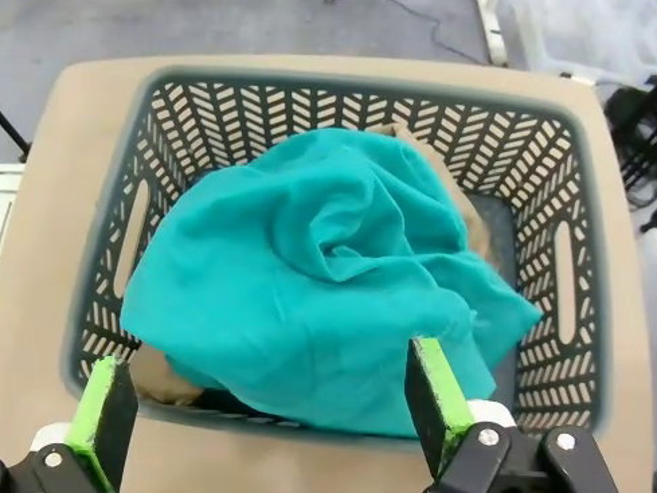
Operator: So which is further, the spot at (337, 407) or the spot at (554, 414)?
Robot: The spot at (554, 414)
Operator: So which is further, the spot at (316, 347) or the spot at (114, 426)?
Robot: The spot at (316, 347)
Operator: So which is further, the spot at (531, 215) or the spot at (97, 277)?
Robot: The spot at (531, 215)
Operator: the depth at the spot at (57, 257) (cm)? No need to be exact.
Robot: 39 cm
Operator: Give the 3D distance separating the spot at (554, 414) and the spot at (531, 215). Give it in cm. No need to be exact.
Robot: 16 cm
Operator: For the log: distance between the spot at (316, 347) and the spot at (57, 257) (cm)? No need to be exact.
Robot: 32 cm
